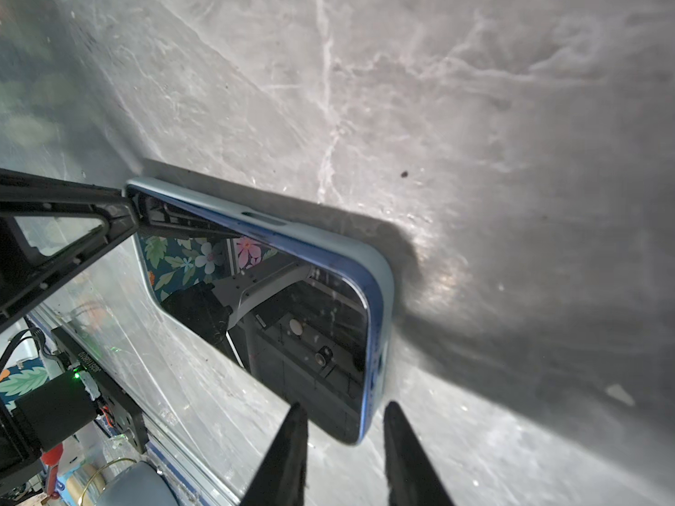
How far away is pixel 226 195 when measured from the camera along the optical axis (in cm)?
13.2

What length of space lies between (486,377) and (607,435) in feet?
0.098

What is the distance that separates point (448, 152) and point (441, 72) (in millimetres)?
18

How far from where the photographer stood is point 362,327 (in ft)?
0.343

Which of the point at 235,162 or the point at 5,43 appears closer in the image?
the point at 235,162

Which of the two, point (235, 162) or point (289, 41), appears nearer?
point (289, 41)

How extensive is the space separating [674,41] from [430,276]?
0.066 meters

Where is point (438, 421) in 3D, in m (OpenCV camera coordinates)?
(0.036, 0.057, 0.111)

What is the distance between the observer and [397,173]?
0.284 ft

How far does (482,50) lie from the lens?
0.216ft

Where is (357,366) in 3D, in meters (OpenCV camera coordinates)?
(0.007, 0.037, 0.107)

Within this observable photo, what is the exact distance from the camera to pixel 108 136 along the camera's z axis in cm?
17.2

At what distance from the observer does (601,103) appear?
0.193 ft

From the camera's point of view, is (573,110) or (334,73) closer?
(573,110)

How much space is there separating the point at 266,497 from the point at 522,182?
0.084 m

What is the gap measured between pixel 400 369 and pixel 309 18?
11.0 cm

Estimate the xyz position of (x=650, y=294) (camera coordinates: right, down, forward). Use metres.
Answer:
(0.068, 0.008, 0.065)

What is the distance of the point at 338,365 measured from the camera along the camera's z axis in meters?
0.111

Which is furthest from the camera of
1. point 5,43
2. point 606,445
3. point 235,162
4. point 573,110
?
point 5,43

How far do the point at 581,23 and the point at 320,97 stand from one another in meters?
0.062

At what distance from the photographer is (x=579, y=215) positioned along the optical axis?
2.64 inches

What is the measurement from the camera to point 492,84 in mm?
67

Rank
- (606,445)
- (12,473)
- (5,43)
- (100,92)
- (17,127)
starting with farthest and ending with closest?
(12,473), (17,127), (5,43), (100,92), (606,445)
